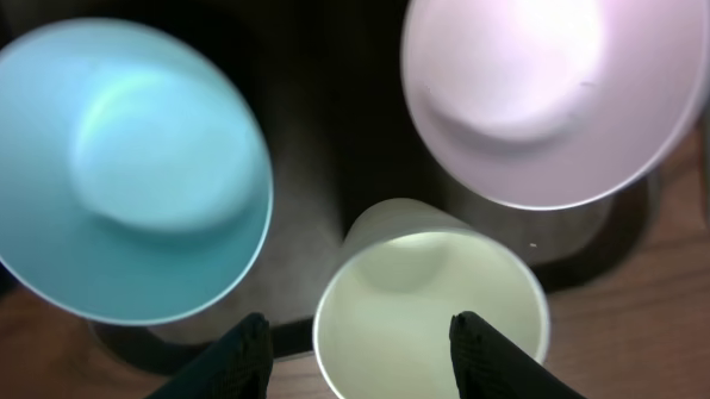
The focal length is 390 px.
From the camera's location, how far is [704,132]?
197 mm

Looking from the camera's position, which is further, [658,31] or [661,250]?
[661,250]

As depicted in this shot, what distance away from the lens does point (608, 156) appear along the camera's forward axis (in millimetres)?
179

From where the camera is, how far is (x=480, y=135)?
19.3 cm

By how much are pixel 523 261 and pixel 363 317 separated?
9.5cm

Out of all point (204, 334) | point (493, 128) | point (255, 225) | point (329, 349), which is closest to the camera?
point (329, 349)

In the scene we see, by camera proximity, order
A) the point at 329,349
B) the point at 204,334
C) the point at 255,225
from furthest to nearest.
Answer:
1. the point at 204,334
2. the point at 255,225
3. the point at 329,349

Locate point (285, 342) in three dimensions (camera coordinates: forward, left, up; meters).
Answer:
(0.218, 0.039, -0.080)

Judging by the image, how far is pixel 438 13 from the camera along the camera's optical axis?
0.590 feet

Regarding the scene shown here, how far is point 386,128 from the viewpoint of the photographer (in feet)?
0.631

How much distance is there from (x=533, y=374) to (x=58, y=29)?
176 millimetres

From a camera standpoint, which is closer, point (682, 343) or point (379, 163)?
point (379, 163)

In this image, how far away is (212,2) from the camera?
17.8cm

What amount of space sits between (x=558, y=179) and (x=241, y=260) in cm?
15.0

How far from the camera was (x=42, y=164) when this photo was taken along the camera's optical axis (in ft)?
0.560

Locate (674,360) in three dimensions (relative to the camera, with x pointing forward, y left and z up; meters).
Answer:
(0.229, -0.192, -0.097)

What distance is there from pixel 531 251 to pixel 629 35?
115 mm

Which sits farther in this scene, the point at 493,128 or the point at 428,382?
the point at 493,128

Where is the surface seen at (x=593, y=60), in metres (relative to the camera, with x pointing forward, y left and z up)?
(0.185, -0.117, 0.068)

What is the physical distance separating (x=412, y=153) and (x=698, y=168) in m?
0.154

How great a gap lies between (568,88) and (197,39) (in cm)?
18.2

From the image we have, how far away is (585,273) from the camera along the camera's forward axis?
8.20 inches

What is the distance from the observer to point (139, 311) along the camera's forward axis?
0.540 ft
